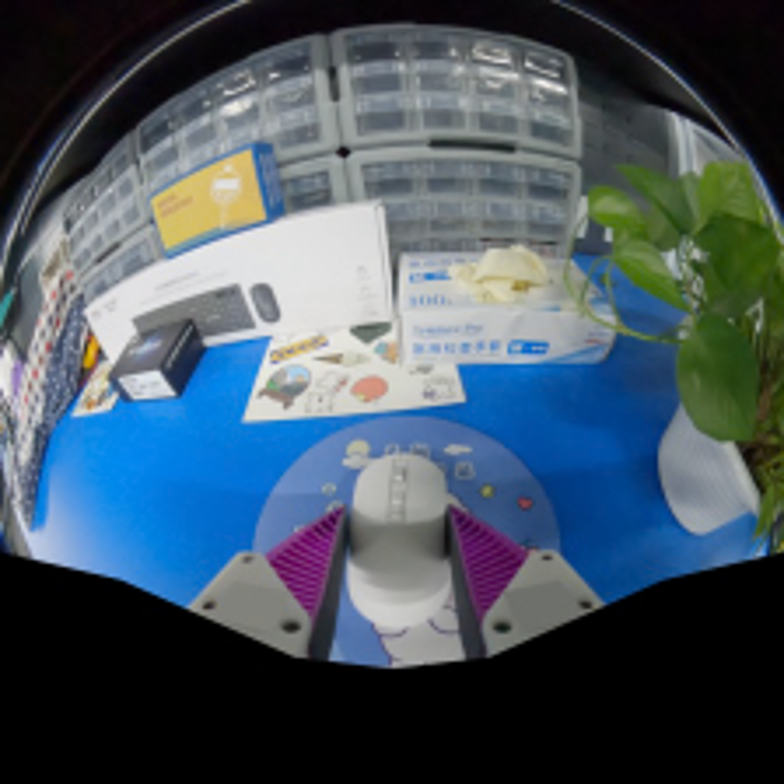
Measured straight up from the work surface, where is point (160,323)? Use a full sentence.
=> Relative to the work surface, the height of point (160,323) is 5.9 cm.
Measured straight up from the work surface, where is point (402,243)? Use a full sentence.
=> Relative to the work surface, the height of point (402,243) is 7.2 cm.
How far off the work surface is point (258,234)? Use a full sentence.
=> Measured up from the work surface, point (258,234) is at 13.3 cm.
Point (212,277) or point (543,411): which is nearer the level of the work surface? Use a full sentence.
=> Of point (212,277) and point (543,411), point (543,411) is lower.
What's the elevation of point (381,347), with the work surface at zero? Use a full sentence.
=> Measured up from the work surface, point (381,347) is at 0.0 cm.
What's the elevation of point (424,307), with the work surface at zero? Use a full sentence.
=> Point (424,307) is 6.5 cm above the work surface.
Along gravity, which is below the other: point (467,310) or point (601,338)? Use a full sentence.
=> Of point (467,310) and point (601,338), point (601,338) is lower.
